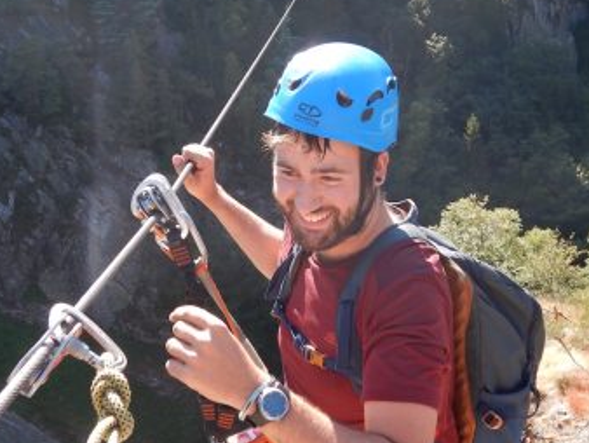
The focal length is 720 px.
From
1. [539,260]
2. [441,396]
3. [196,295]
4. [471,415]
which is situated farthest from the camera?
[539,260]

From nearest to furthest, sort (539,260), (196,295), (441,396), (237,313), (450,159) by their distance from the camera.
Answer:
(441,396) < (196,295) < (539,260) < (237,313) < (450,159)

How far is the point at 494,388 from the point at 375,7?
98.4 feet

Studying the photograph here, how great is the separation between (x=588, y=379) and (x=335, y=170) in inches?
248

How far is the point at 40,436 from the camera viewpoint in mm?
18001

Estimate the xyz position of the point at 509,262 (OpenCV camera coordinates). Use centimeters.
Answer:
(452, 86, 1484)

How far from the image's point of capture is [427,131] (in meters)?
26.8

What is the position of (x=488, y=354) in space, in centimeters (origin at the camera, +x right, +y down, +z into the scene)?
(57, 39, 207)

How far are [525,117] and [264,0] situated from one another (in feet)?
37.6

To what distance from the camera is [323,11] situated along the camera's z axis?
29887mm

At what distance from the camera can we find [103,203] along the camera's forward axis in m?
22.9

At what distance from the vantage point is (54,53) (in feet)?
76.4

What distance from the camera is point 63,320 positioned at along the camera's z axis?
6.65ft

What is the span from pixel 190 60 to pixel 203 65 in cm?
47

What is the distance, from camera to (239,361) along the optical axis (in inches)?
63.9

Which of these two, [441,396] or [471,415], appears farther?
[471,415]

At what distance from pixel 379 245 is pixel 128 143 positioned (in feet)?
74.7

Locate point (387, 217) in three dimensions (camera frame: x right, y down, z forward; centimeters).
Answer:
(28, -1, 211)

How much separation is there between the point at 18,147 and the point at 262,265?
20.9 m

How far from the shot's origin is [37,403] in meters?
18.6

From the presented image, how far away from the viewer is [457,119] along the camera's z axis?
96.4 feet

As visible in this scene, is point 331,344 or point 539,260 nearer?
point 331,344

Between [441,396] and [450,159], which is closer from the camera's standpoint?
[441,396]
